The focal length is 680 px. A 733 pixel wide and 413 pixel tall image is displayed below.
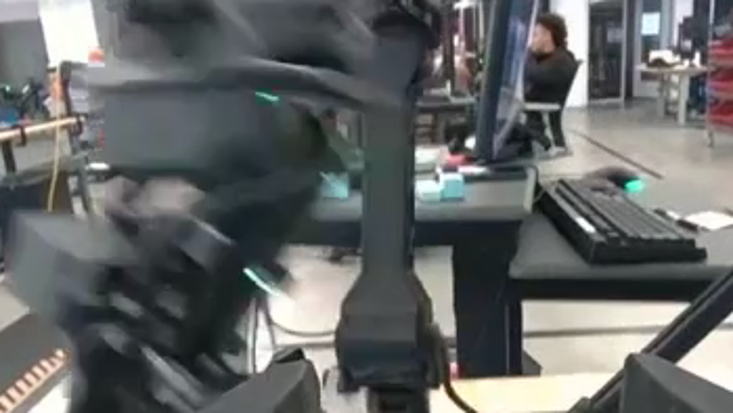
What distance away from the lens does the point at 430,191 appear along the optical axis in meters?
1.052

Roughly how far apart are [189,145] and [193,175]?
1.2 centimetres

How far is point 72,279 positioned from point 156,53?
8.9cm

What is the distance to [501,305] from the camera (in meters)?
1.001

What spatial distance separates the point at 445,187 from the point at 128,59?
0.814 meters

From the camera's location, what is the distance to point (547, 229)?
3.637 feet

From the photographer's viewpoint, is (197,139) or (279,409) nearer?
(279,409)

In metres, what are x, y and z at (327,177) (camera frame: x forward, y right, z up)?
(0.341, -0.019, 0.014)

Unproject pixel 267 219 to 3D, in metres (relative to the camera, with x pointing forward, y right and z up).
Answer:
(0.310, -0.044, -0.006)

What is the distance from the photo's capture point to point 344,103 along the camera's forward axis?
0.332 meters

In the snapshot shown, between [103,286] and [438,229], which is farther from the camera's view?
[438,229]

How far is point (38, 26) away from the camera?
4.815 metres

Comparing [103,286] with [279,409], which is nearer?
[279,409]

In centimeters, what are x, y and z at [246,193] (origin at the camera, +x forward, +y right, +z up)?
(29.4, -5.1, 0.5)

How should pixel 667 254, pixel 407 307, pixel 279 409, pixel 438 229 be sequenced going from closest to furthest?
pixel 279 409
pixel 407 307
pixel 667 254
pixel 438 229

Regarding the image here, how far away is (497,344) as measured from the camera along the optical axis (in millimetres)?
1012

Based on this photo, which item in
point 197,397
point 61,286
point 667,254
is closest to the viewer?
point 61,286

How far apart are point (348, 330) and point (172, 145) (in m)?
0.318

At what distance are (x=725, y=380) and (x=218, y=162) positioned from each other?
2.059 ft

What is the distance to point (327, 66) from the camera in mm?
333

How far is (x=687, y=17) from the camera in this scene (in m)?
4.852

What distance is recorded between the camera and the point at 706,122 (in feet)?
16.140

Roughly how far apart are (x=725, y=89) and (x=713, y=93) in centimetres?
9.0
